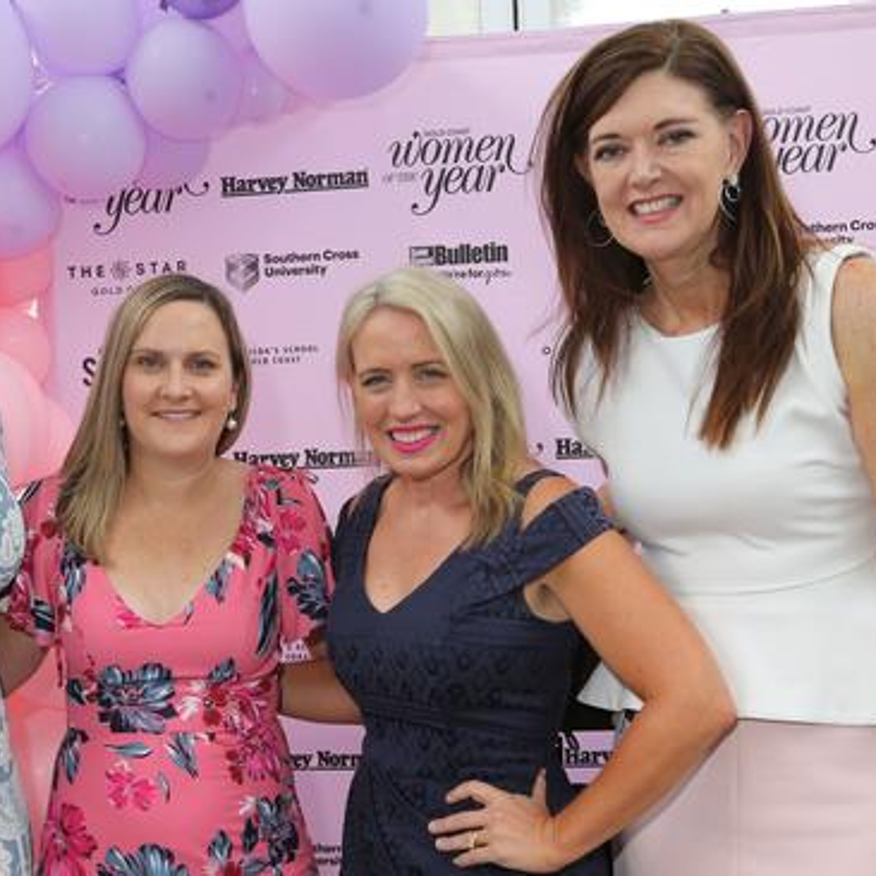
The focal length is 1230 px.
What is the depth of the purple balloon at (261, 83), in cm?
270.7
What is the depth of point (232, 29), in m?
2.545
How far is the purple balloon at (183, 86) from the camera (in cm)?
248.7
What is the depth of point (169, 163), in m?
2.758
